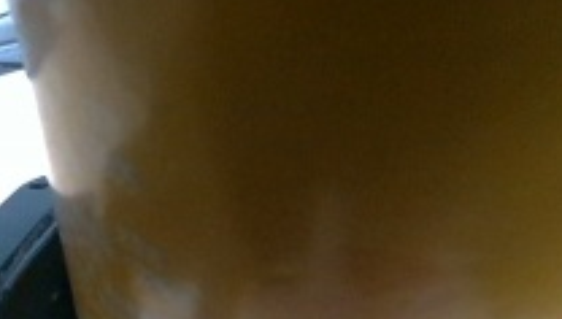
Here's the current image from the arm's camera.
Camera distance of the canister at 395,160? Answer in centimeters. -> About 4.5 centimeters.
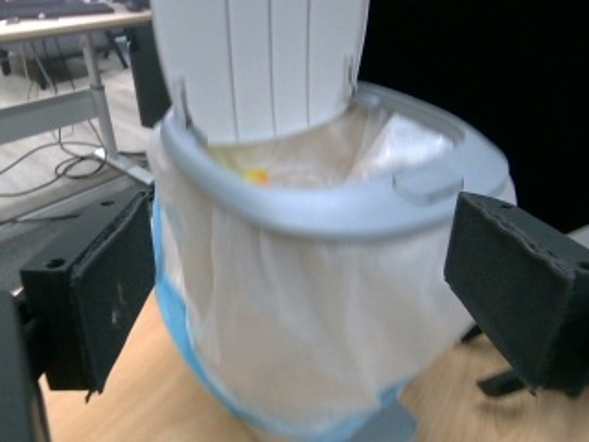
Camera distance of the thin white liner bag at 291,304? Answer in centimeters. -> About 19.9 centimeters.
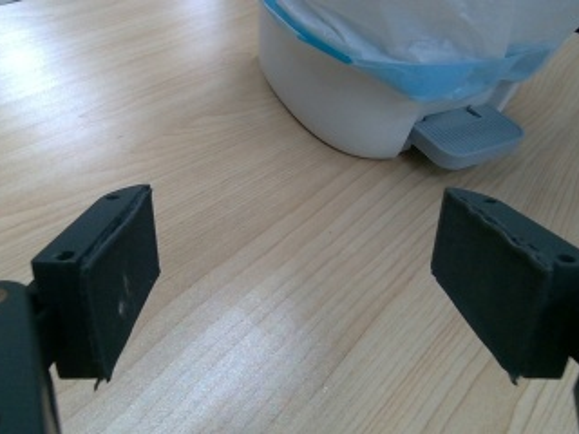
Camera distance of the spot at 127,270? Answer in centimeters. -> About 8.6 centimeters.
